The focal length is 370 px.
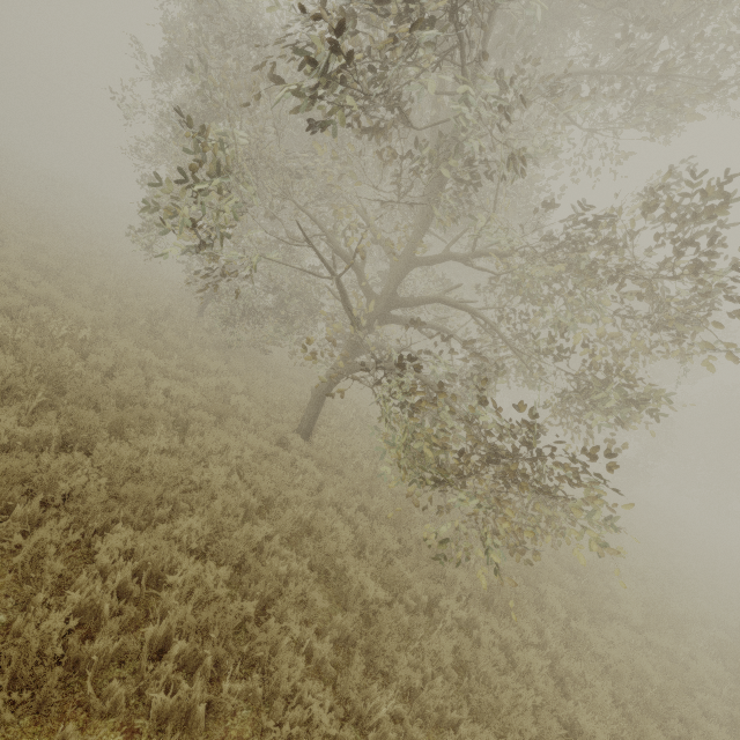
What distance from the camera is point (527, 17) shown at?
8.35 m

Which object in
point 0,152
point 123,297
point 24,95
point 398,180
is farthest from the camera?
point 24,95

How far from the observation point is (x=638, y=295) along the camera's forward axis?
5840mm

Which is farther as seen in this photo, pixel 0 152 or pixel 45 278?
pixel 0 152

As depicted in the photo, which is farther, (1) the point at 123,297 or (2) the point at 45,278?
(1) the point at 123,297

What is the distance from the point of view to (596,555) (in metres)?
12.1

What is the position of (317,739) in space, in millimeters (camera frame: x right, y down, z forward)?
(-503, 3534, 3539)

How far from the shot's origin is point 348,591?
18.4ft

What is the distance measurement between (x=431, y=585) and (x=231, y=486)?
3928 millimetres

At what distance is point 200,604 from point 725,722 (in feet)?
32.6

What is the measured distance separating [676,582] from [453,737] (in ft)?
47.1

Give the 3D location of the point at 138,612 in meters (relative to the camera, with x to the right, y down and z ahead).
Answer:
(-2.51, 2.63, 4.01)

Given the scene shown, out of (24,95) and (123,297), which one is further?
(24,95)

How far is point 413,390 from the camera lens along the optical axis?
5.73 meters

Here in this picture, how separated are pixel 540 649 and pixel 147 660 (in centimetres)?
661

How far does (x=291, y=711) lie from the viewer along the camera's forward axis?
11.6ft

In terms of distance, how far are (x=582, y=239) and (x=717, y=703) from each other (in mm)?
9549

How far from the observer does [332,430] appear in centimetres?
1027

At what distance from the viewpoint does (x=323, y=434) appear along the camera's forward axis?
33.4 ft

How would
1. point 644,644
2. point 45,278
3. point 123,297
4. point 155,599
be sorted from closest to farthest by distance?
point 155,599 < point 644,644 < point 45,278 < point 123,297

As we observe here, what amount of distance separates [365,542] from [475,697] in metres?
2.77

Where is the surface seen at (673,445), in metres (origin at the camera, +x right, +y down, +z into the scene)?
(19.98, 4.99, 24.36)
